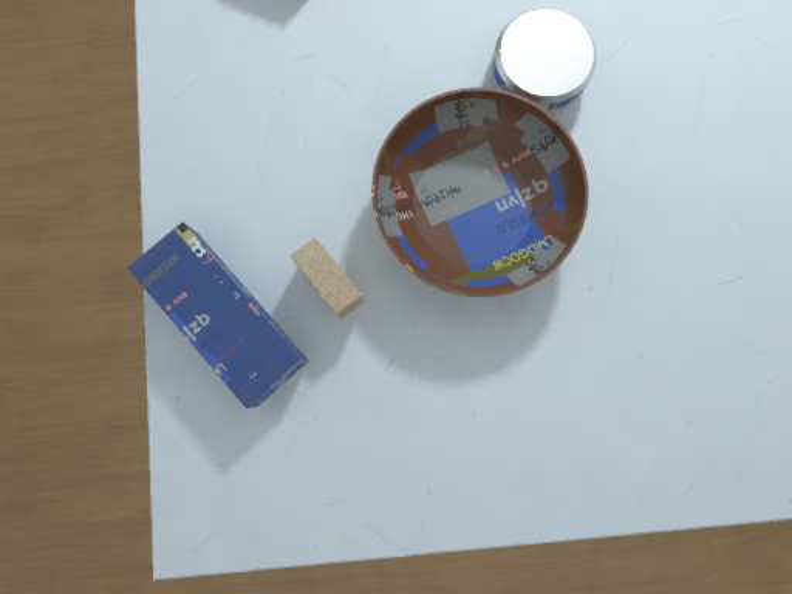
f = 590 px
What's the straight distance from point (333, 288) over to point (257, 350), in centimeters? 7.5 centimeters
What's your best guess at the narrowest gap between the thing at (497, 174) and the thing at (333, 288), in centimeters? 3.9 centimeters
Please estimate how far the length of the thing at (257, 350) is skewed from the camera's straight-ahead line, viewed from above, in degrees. 42°
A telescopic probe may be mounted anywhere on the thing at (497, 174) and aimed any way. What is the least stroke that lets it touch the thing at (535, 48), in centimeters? 1.4 centimeters
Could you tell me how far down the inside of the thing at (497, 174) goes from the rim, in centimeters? 4.5 centimeters
